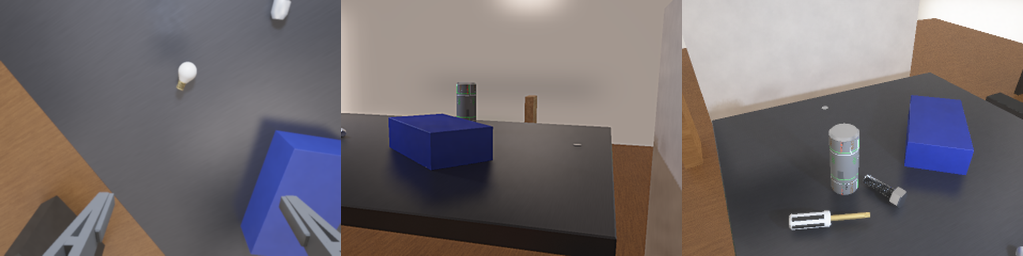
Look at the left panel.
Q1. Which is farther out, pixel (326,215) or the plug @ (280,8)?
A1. pixel (326,215)

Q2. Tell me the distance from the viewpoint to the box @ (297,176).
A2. roughly 361 millimetres

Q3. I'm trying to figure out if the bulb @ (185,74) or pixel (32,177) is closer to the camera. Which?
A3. the bulb @ (185,74)

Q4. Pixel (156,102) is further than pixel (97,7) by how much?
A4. roughly 54 millimetres

